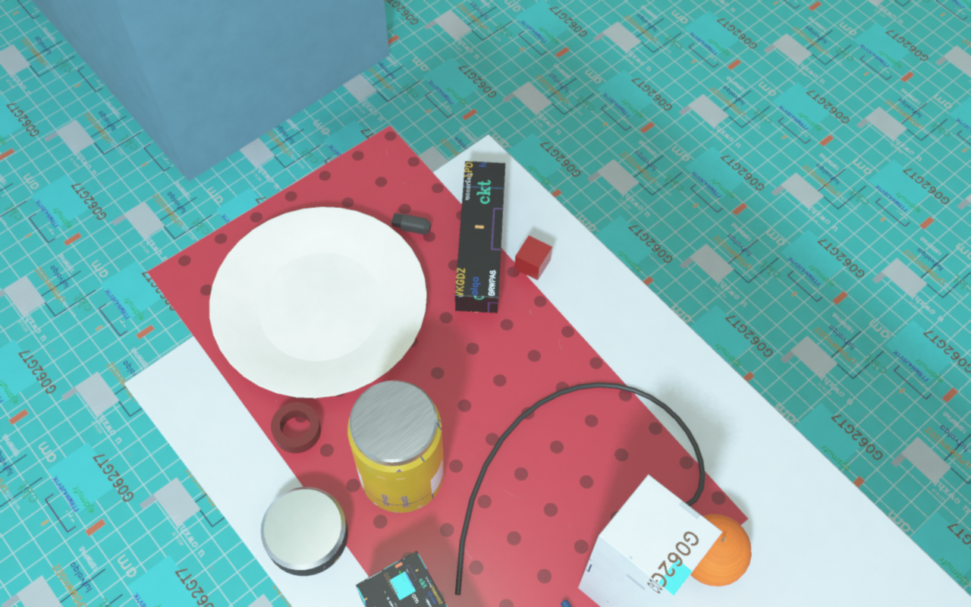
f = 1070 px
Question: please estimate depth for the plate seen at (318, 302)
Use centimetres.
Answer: I'd estimate 122 centimeters.

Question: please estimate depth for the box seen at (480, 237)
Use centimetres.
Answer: I'd estimate 123 centimeters.

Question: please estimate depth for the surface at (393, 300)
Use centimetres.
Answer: I'd estimate 122 centimeters.

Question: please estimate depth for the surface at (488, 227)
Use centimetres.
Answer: I'd estimate 123 centimeters.

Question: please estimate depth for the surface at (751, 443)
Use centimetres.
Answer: I'd estimate 115 centimeters.

